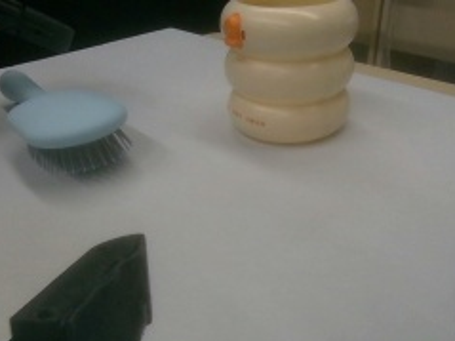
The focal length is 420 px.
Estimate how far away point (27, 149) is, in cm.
33.7
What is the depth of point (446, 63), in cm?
160.6
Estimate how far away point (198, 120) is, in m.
0.375
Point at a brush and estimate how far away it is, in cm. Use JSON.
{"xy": [67, 120], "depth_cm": 30.1}
